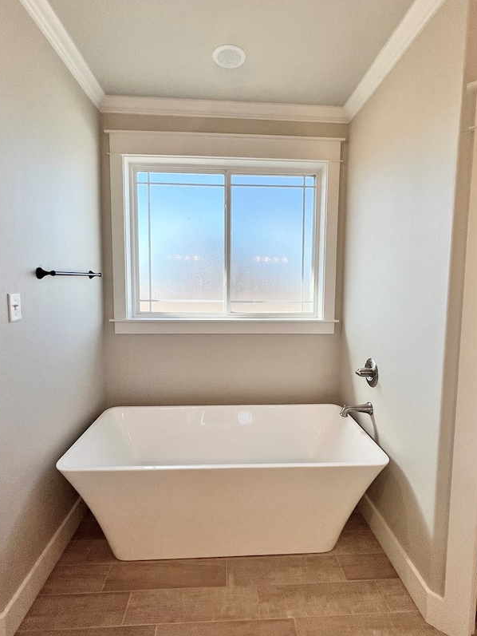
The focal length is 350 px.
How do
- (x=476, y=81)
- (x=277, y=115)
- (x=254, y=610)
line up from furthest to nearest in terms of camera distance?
(x=277, y=115)
(x=254, y=610)
(x=476, y=81)

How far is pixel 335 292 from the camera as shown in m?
2.44

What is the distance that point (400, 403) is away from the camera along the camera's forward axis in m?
1.67

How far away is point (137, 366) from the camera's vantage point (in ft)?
7.94

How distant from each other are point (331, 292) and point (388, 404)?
90 cm

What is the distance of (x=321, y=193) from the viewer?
2.44 m

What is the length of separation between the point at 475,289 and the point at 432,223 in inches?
13.1

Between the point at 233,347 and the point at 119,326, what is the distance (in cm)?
79

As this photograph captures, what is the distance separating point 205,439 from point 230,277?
1116mm

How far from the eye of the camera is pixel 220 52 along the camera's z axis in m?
1.71

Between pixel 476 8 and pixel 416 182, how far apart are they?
58cm

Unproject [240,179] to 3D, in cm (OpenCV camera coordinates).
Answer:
(1, -97, 243)

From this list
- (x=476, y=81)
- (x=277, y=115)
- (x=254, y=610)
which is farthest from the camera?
(x=277, y=115)

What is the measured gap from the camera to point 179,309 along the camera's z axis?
8.27 ft

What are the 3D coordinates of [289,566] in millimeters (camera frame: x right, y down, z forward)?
(249, 1216, 1720)

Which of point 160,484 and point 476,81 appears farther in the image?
point 160,484

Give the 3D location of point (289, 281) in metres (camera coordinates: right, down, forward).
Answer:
(0.38, -0.27, 2.54)

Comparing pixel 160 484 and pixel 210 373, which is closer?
pixel 160 484

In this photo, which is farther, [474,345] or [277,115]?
[277,115]

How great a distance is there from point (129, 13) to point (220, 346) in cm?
182

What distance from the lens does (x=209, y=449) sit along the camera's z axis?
7.57ft

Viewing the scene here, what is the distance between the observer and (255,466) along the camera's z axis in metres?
1.57

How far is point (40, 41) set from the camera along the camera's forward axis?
5.00ft
